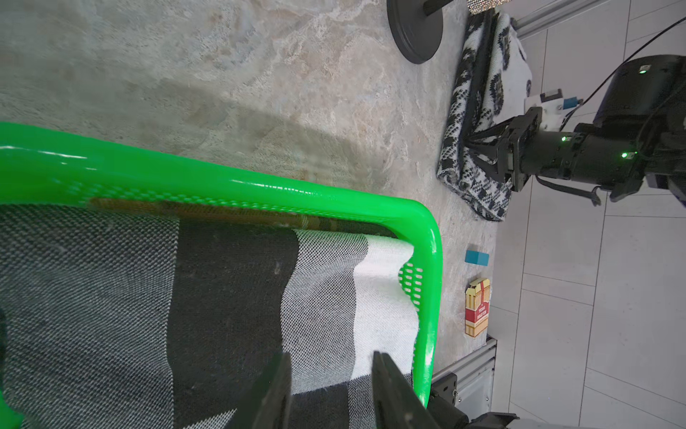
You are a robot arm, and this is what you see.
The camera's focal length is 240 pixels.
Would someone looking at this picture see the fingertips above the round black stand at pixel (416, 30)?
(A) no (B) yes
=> A
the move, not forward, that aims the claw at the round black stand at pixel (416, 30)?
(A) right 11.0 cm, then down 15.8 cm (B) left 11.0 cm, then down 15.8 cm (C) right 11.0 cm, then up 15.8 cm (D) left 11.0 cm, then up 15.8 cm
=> C
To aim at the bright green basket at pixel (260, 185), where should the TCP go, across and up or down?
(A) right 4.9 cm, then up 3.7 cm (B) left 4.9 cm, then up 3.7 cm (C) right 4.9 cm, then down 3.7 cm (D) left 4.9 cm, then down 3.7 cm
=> B
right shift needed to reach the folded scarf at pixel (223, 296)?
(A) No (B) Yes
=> A
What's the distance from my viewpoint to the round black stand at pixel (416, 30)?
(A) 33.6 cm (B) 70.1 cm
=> A
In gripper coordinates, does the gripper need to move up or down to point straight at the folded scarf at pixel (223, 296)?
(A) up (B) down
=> B
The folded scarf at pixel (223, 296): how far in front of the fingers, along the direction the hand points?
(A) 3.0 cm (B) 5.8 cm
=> B
